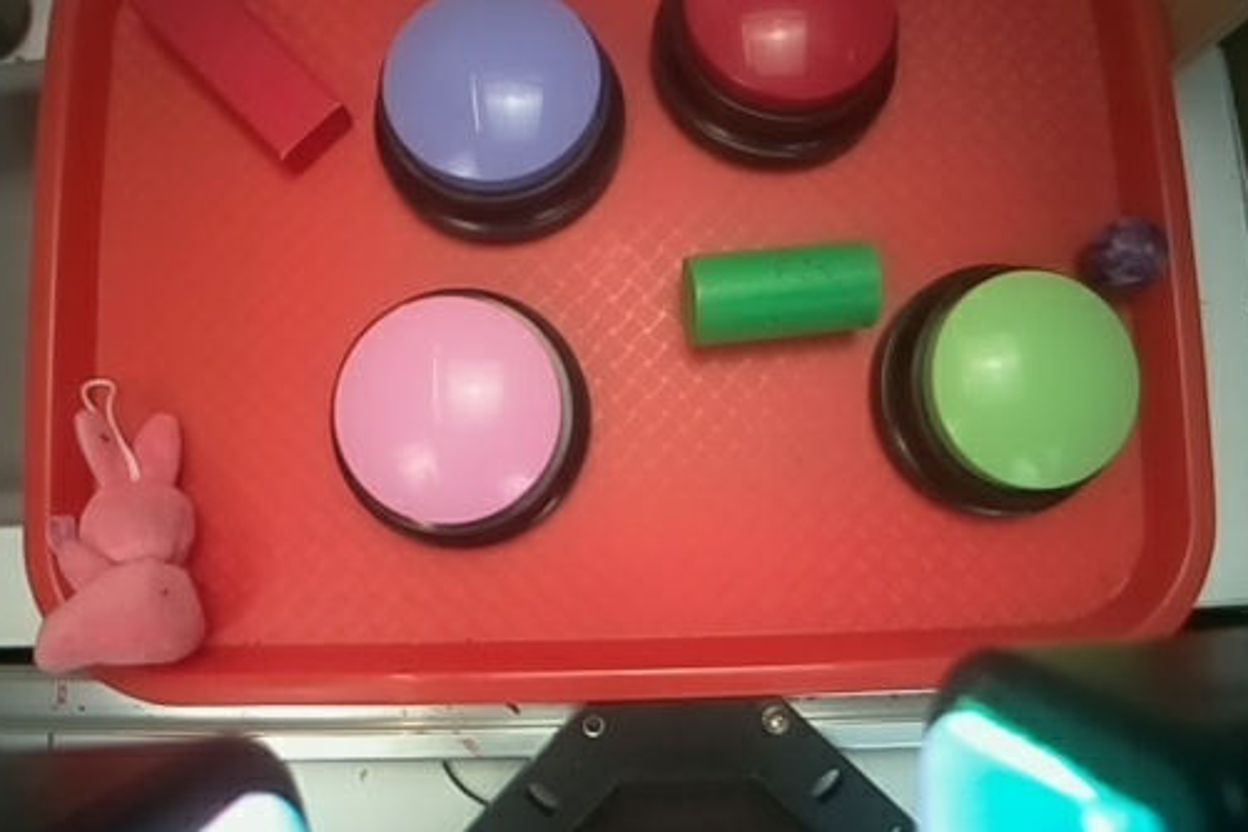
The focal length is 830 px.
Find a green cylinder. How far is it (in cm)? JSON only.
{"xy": [785, 292], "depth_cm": 26.1}
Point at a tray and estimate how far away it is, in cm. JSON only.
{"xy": [240, 554], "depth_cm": 28.1}
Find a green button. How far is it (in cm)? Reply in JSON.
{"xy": [1025, 379], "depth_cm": 25.3}
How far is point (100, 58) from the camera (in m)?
0.286
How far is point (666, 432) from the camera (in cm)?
28.6
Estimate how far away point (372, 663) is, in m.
0.274
